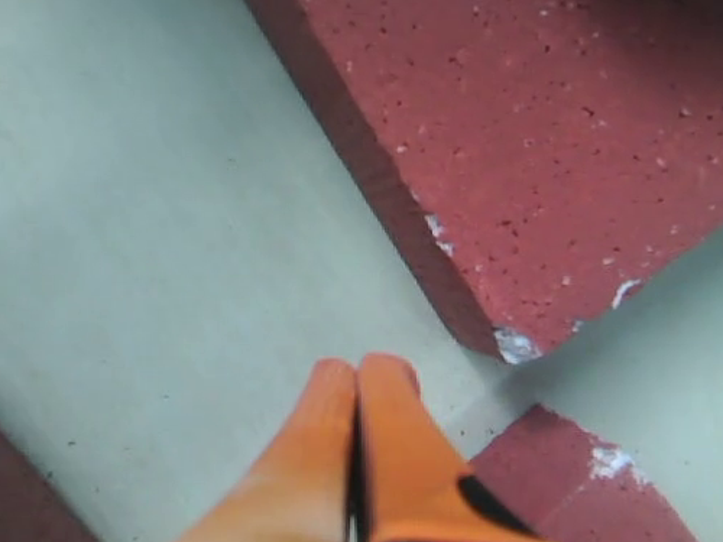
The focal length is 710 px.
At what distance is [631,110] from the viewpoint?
0.170 metres

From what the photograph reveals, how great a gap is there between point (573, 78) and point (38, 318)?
150mm

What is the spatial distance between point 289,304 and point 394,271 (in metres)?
0.032

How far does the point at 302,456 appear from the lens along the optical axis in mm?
86

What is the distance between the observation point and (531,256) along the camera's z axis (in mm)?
167

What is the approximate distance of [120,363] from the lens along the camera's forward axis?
0.196 meters

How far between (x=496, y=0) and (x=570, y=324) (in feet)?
0.256

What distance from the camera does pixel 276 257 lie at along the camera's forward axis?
0.203m

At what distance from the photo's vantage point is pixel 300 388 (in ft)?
0.675

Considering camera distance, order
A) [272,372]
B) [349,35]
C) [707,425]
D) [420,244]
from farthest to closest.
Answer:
[707,425], [272,372], [420,244], [349,35]

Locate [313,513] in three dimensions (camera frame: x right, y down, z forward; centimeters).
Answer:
(-0.5, 2.4, 7.4)

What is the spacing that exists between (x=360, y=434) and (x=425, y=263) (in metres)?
0.096

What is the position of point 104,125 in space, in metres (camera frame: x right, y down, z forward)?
(-0.070, -0.040, 0.194)

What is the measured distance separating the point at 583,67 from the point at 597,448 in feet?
0.301

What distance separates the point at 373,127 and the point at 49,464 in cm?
12.3

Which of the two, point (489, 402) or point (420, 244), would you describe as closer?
point (420, 244)

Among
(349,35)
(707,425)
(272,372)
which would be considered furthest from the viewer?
(707,425)

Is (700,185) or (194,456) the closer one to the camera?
(700,185)

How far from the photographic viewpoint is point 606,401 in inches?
8.82

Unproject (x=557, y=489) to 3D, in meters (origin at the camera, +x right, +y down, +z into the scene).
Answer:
(0.046, 0.051, 0.173)

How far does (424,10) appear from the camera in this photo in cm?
16.2

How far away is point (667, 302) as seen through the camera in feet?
0.747

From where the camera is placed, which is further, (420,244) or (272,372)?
(272,372)
